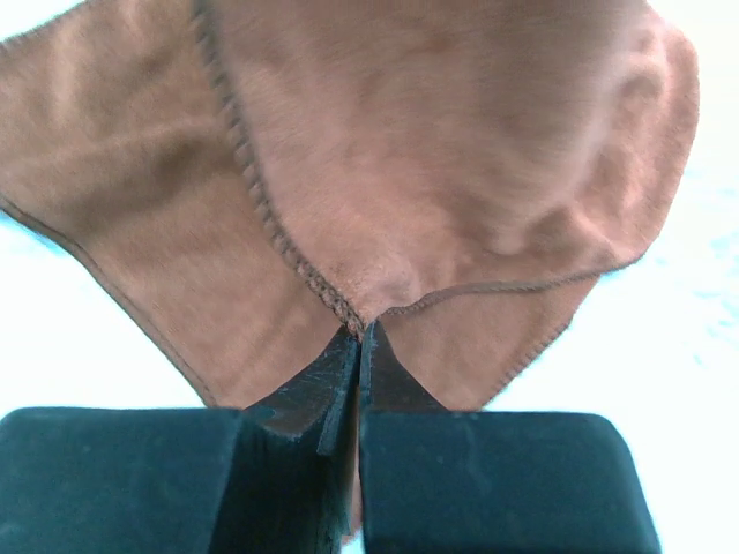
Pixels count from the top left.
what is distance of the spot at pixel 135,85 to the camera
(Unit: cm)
It's roughly 19.8 cm from the lens.

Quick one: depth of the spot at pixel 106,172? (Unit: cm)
Somewhere near 18.3 cm.

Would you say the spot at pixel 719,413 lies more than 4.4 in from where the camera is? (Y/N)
Y

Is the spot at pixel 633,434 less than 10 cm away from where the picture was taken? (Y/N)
N

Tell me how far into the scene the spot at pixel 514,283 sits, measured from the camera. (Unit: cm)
About 22.7 cm.

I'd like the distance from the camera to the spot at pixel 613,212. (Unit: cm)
It's about 23.2 cm away.

